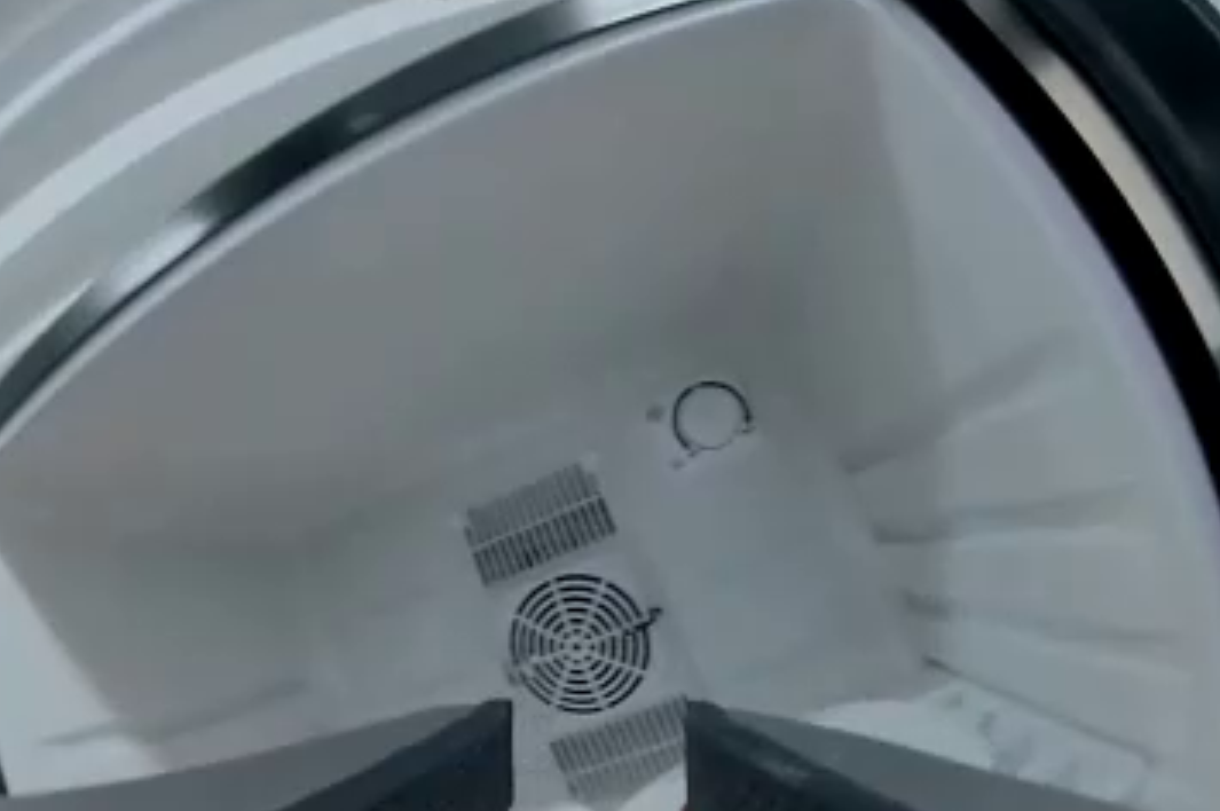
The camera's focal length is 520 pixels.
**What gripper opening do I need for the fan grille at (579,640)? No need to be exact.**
81 mm

